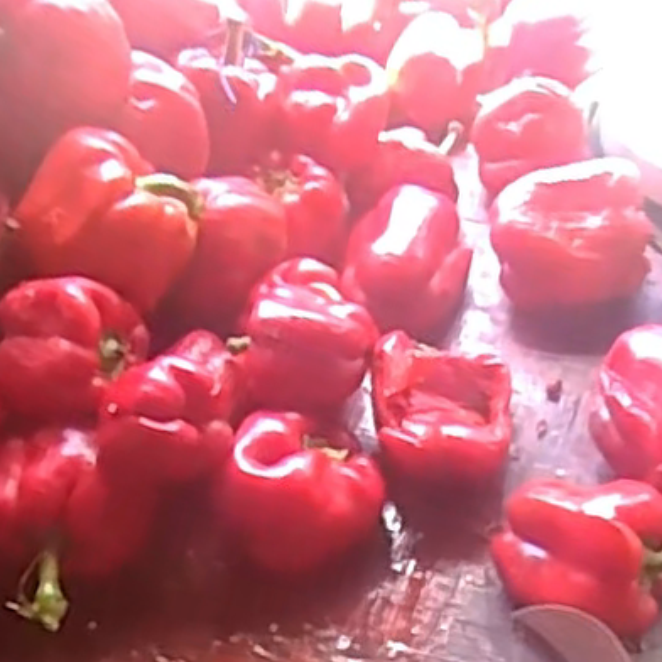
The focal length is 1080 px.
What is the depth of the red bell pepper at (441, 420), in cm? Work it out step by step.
Edge pixels: (439, 348), (439, 489)
Real span ~ 7.9 cm
Apparent span = 489 - 348 = 141 px
Distance from the camera = focal length * real span / apparent span = 1080 * 7.9 / 141 = 60.5 cm
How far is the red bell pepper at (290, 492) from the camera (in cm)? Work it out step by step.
Edge pixels: (214, 492), (386, 492)
Real span ~ 9.3 cm
Apparent span = 386 - 214 = 172 px
Distance from the camera = focal length * real span / apparent span = 1080 * 9.3 / 172 = 58.4 cm
